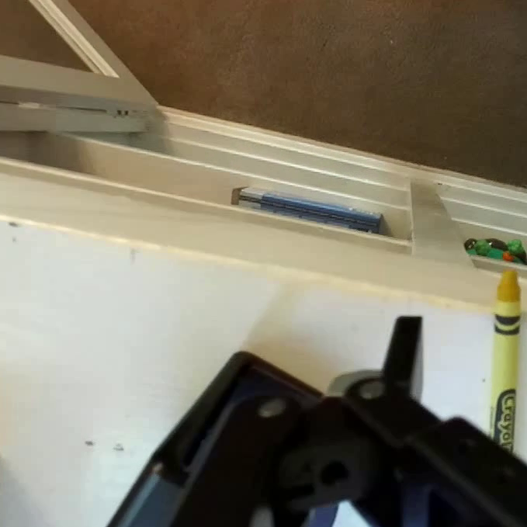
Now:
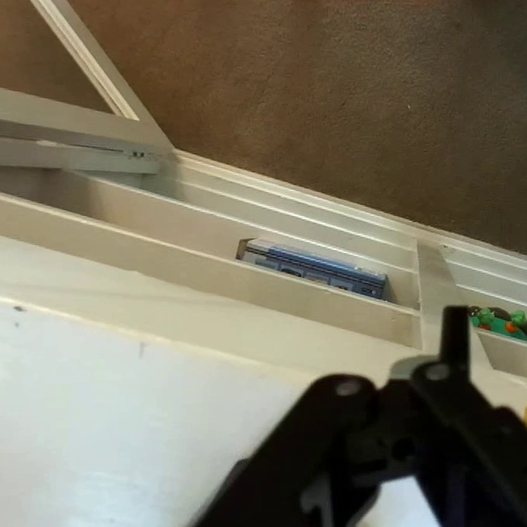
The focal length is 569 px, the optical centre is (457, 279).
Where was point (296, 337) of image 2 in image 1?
[281, 244]
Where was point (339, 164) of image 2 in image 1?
[326, 108]
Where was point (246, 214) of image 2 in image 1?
[237, 165]
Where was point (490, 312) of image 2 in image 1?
[487, 243]
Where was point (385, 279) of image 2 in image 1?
[380, 218]
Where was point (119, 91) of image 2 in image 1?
[95, 48]
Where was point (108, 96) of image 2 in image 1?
[84, 54]
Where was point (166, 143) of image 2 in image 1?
[149, 99]
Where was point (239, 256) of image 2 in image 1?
[234, 203]
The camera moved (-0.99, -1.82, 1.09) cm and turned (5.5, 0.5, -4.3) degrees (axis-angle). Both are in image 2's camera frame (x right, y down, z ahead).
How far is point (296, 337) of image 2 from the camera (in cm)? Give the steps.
In image 1: (281, 244)
Lens distortion: small
Without the rotation = (281, 244) rotated by (-5.5, -0.5, 4.3) degrees = (277, 285)
Parallax in y = 285 - 337 = -52 px
Pixels from centre = 285 - 279 = 6 px
Depth = (focal length * move down - pixels from centre * move ahead) / parallax = (569 * (-1.82) - 6 * 1.09) / (-52) = (-1035.58 - 6.54) / (-52) = -1042.12 / (-52) = 20.0 cm
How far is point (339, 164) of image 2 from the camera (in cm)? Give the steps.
In image 1: (326, 108)
Lens distortion: small
Without the rotation = (326, 108) rotated by (-5.5, -0.5, 4.3) degrees = (335, 157)
Parallax in y = 157 - 164 = -7 px, too small to triangulate
Depth ≈ 119.6 cm
